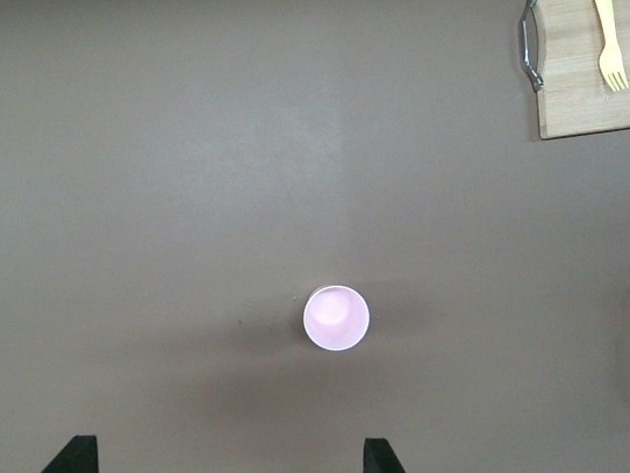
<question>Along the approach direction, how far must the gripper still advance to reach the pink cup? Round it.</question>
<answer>about 43 centimeters</answer>
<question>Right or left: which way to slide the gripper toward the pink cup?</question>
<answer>right</answer>
